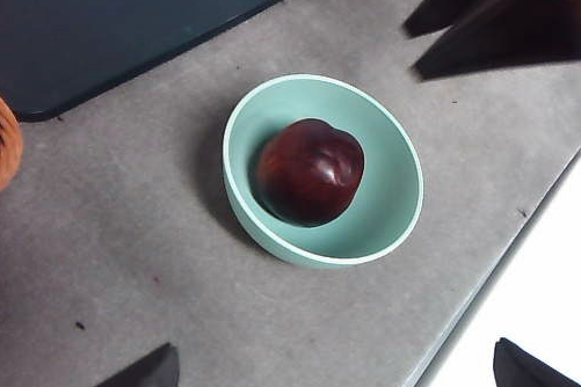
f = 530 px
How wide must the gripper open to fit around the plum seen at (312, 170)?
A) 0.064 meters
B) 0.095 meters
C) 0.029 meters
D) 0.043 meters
A
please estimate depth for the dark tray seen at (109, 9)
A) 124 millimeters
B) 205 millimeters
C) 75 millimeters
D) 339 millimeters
D
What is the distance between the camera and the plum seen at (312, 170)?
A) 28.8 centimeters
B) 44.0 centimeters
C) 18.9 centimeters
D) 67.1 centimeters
A
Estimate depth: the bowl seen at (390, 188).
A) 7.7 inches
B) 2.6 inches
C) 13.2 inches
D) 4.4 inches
C
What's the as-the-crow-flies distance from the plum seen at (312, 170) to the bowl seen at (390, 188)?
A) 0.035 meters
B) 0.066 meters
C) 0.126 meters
B
